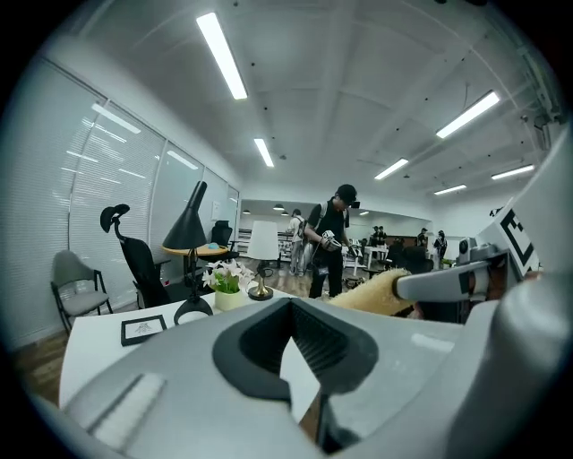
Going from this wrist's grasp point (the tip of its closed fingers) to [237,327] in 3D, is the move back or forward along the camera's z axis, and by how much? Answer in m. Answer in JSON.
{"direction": "back", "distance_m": 0.051}

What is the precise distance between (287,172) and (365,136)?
2.520 m

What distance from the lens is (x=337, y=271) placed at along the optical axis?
1.383 m

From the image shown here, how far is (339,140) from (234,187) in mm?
3308

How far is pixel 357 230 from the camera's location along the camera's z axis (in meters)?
4.793

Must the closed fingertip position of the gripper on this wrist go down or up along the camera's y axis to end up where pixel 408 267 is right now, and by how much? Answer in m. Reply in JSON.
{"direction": "down", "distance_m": 0.359}

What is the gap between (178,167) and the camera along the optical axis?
5.914 ft

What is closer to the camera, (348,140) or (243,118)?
(243,118)

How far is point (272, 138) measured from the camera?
3.312 m

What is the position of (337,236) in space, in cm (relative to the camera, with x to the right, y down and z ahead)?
(52.9, 5.5, 136.8)

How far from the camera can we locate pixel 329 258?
1365 mm

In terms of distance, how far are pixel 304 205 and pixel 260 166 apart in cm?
199.0

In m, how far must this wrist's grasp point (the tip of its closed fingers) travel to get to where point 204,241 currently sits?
0.394

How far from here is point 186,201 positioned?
7.033ft

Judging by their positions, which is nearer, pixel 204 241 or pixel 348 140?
pixel 204 241

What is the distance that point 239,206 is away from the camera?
4406 millimetres

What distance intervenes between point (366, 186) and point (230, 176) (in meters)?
4.375

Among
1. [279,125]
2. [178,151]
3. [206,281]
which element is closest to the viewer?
[206,281]

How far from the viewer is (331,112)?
222.7 centimetres

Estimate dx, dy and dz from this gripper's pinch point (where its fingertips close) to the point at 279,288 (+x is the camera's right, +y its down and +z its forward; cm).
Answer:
(-15.9, 107.0, 242.3)

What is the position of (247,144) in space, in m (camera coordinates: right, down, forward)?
(-1.068, -2.311, 3.193)

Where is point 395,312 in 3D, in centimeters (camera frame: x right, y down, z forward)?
(11.4, 8.6, 10.8)

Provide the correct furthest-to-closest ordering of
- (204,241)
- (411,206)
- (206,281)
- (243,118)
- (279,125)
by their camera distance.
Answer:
1. (411,206)
2. (279,125)
3. (243,118)
4. (206,281)
5. (204,241)

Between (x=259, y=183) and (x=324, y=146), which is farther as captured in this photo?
(x=259, y=183)

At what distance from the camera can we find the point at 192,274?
1.536 ft

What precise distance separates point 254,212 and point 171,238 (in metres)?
4.806

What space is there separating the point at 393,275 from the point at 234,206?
4441 mm
